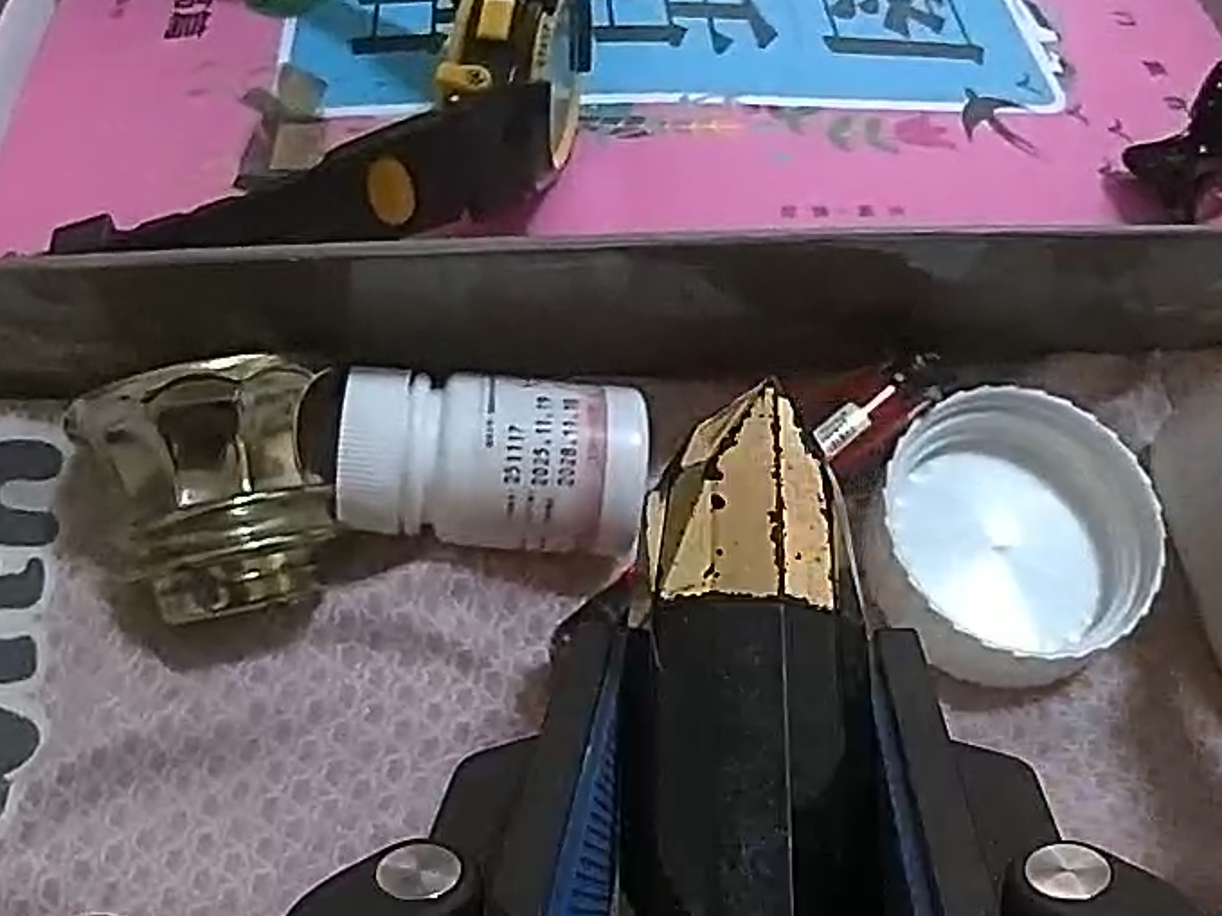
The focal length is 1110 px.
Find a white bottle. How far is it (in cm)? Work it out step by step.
Pixel: (479, 458)
Opposite edges: (485, 545), (500, 376)
Apparent span = √((500 - 485)² + (545 - 376)²) = 170 px
Physical span ≈ 2.6 cm
Depth = focal length · physical span / apparent span = 1110 · 2.6 / 170 = 17.0 cm
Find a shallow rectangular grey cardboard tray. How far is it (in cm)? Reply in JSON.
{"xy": [488, 303], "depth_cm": 16.2}
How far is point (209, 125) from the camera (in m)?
0.195
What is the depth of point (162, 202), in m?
0.183
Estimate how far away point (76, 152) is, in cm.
18.6
